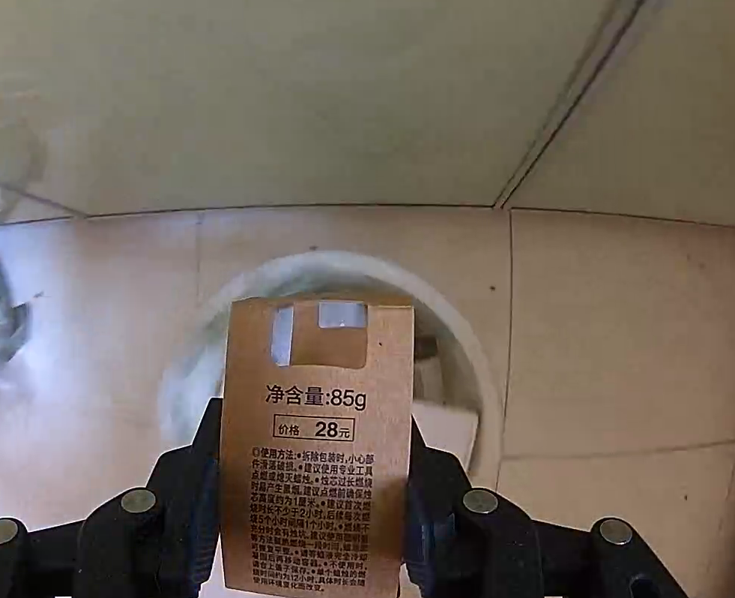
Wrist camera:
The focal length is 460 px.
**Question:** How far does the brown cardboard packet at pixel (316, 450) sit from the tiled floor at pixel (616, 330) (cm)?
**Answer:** approx 38.8 cm

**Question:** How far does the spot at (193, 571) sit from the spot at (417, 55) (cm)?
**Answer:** approx 15.2 cm

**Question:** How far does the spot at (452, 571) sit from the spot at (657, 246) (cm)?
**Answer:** approx 42.1 cm

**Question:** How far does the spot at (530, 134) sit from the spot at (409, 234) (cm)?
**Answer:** approx 22.1 cm

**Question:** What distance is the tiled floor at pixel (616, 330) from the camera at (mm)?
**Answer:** It's roughly 388 mm from the lens.

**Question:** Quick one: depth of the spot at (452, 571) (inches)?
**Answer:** 2.7 in or so.

